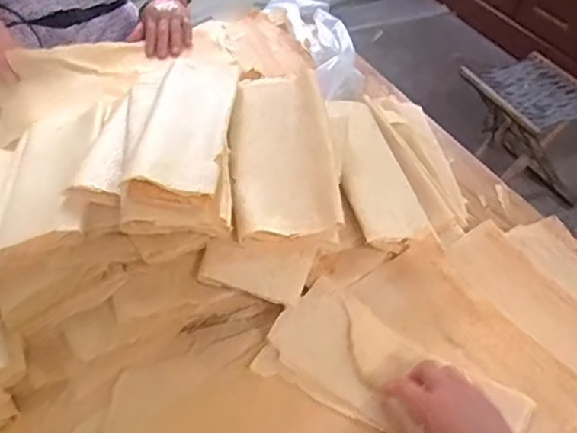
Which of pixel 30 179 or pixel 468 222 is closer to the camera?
pixel 30 179

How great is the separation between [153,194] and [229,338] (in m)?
0.191

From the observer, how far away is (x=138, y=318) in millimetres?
645

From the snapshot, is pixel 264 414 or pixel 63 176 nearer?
pixel 264 414

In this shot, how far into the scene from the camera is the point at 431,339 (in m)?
0.675

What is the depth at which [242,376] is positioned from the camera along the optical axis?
639mm

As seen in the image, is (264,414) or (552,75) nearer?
(264,414)

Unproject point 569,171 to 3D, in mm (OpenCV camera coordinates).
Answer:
(767, -124, 1642)

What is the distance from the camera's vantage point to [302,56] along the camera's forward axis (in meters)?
1.133

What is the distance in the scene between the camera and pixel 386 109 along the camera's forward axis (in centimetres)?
91.8

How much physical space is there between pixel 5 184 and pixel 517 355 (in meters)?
0.636

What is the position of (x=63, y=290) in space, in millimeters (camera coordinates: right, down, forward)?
(-244, 80, 642)

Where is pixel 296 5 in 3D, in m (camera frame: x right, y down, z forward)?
(0.018, -0.443, 1.255)

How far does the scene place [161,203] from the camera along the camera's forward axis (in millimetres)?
620

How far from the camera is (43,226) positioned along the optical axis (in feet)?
2.050

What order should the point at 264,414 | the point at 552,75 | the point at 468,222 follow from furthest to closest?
the point at 552,75
the point at 468,222
the point at 264,414

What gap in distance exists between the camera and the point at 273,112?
0.771 m

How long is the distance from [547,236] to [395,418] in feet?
1.189

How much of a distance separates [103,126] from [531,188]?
1251 millimetres

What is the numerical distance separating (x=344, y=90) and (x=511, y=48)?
1.355 m

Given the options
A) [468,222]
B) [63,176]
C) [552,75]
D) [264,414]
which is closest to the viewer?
[264,414]

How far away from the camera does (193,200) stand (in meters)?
0.629

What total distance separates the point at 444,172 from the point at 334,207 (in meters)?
0.280
